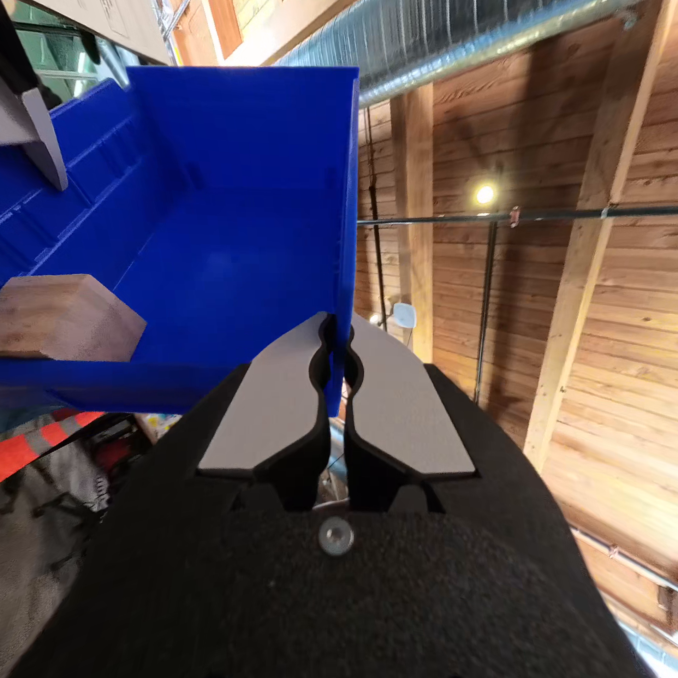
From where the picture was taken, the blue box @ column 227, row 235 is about 27.7 centimetres away.
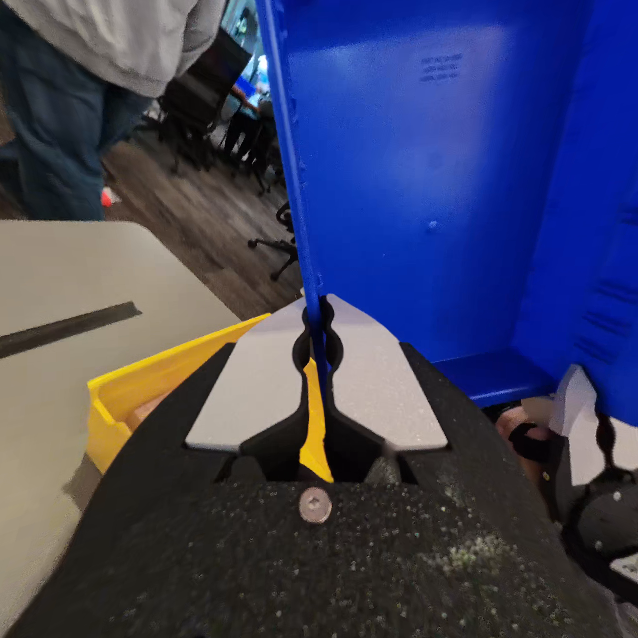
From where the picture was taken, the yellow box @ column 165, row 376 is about 24.5 centimetres away.
